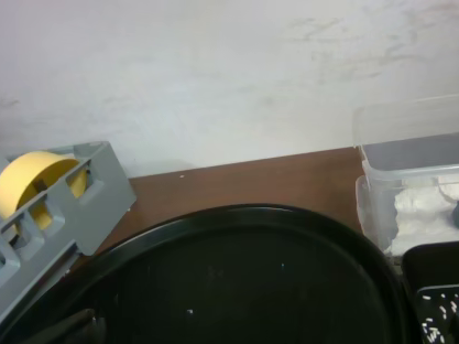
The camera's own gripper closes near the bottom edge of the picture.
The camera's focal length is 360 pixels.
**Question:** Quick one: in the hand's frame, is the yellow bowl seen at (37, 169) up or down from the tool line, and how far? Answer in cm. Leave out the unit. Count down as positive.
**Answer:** 7.5

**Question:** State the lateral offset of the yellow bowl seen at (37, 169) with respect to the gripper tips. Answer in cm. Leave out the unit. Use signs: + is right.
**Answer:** -28.7

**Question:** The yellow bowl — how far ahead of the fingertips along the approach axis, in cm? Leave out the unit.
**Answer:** 33.0

